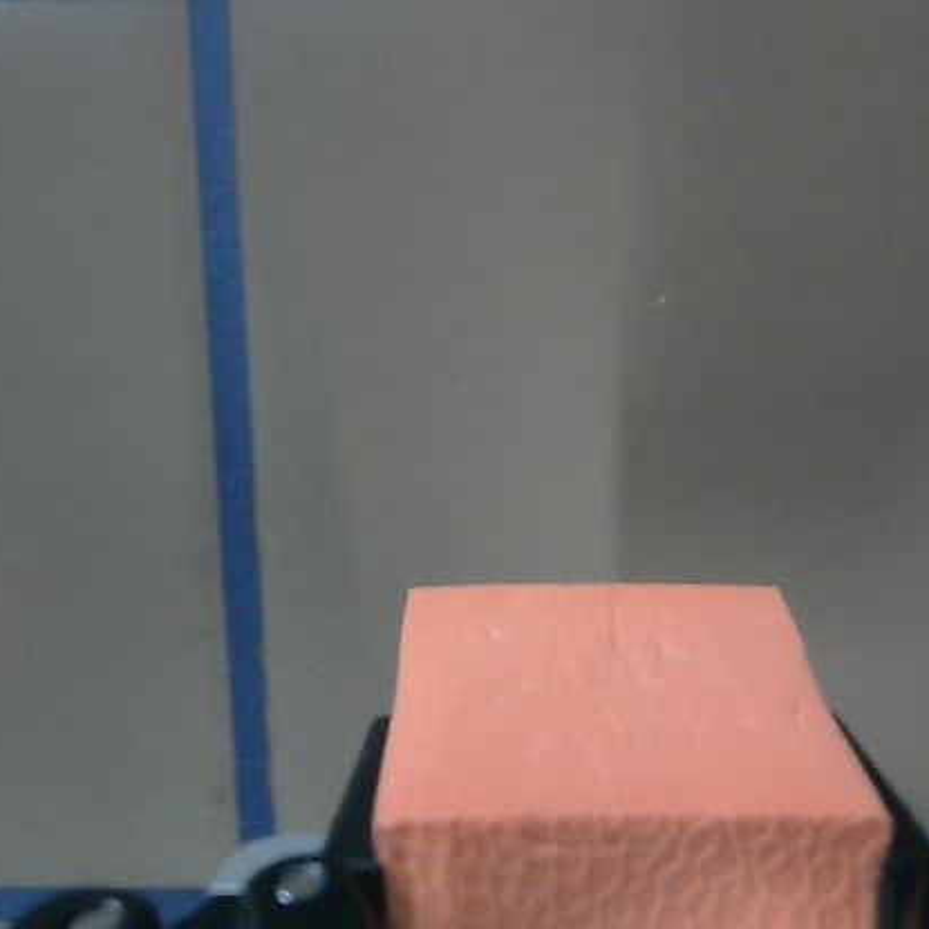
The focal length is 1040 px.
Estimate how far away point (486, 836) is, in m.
0.111
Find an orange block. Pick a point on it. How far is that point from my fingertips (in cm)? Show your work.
Where the fingertips would meet: pixel (602, 766), depth ≈ 16.0 cm
Orange block: pixel (618, 755), depth ≈ 12.0 cm
Forward = object depth − fingertip depth = 12.0 − 16.0 = -4.0 cm
Right of the fingertips ≈ -0.1 cm
Down from the fingertips ≈ -1.6 cm
Total distance = √(forward² + right² + down²) = √((-4.0)² + (-0.1)² + (-1.6)²) = 4.3 cm
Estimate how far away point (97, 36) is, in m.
0.253
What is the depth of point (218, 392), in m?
0.260
